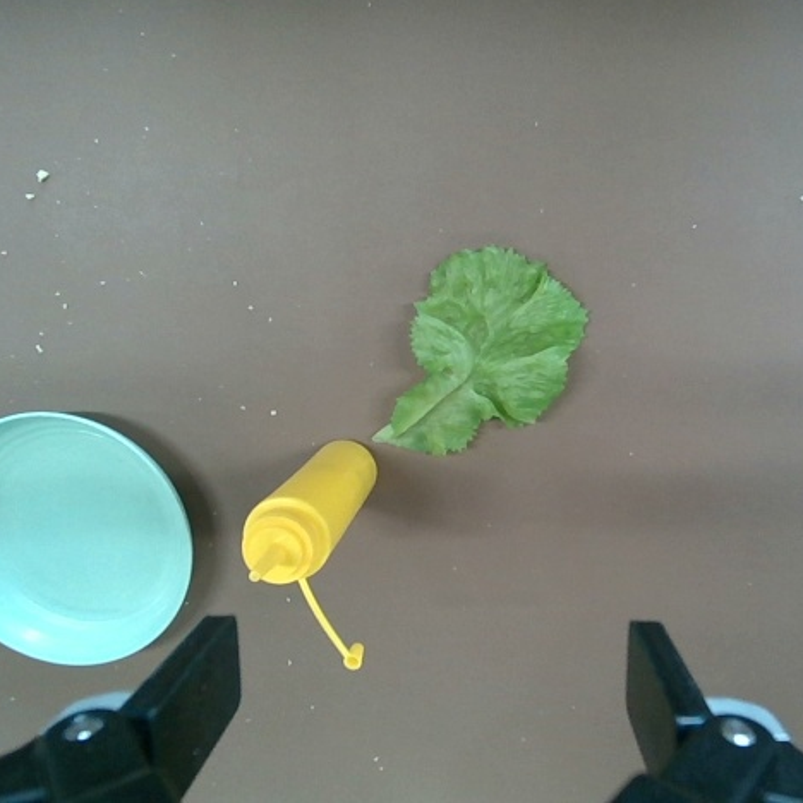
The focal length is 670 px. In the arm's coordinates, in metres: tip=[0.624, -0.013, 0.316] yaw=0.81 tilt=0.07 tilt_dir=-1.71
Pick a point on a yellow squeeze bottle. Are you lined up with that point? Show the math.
Yellow squeeze bottle: pixel (294, 529)
Going straight down, the gripper lands at: (488, 411)
Gap right in the picture ≈ -0.096 m
Gap up in the picture ≈ -0.037 m
Picture right, in the arm's axes = (cos(yaw), sin(yaw)) = (cos(0.81), sin(0.81)) = (0.689, 0.724)
Picture up, in the arm's axes = (-sin(yaw), cos(yaw)) = (-0.724, 0.689)
Move = gap right × picture right + gap up × picture up = -0.096 × (0.689, 0.724) + (-0.037) × (-0.724, 0.689) = (-0.039, -0.095) m
New position = tip + move = (0.624, -0.013) + (-0.039, -0.095) = (0.585, -0.108) m
Length of the move = √((-0.039)² + (-0.095)²) = 0.103 m
Lined up (within 0.02 m)? 0.103 ≥ 0.02, so no
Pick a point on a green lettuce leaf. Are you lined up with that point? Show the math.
Green lettuce leaf: pixel (496, 330)
Going straight down, the gripper lands at: (488, 411)
Gap right in the picture ≈ 0.006 m
Gap up in the picture ≈ 0.056 m
Picture right, in the arm's axes = (cos(yaw), sin(yaw)) = (cos(0.81), sin(0.81)) = (0.689, 0.724)
Picture up, in the arm's axes = (-sin(yaw), cos(yaw)) = (-0.724, 0.689)
Move = gap right × picture right + gap up × picture up = 0.006 × (0.689, 0.724) + 0.056 × (-0.724, 0.689) = (-0.036, 0.043) m
New position = tip + move = (0.624, -0.013) + (-0.036, 0.043) = (0.588, 0.030) m
Length of the move = √((-0.036)² + 0.043²) = 0.056 m
Lined up (within 0.02 m)? 0.056 ≥ 0.02, so no
